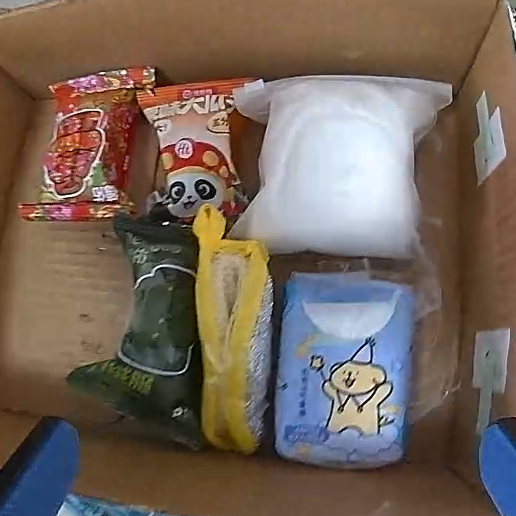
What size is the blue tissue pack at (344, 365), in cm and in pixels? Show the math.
Real size ≈ 10.2 cm
Endpoints: (336, 466), (352, 273)
Apparent size = √((352 − 336)² + (466 − 273)²) = 194 px
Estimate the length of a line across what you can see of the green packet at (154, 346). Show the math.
Real size ≈ 11.2 cm
Endpoints: (133, 418), (190, 229)
Apparent size = √((190 − 133)² + (418 − 229)²) = 197 px
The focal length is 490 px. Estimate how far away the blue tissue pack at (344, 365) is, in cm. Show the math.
Distance = focal length × real size ÷ apparent size = 490 × 10.2 ÷ 194 = 25.8 cm
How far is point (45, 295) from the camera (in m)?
0.310
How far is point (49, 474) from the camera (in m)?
0.090
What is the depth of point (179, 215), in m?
0.284
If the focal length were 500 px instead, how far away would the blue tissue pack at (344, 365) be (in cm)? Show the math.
Distance = focal length × real size ÷ apparent size = 500 × 10.2 ÷ 194 = 26.3 cm
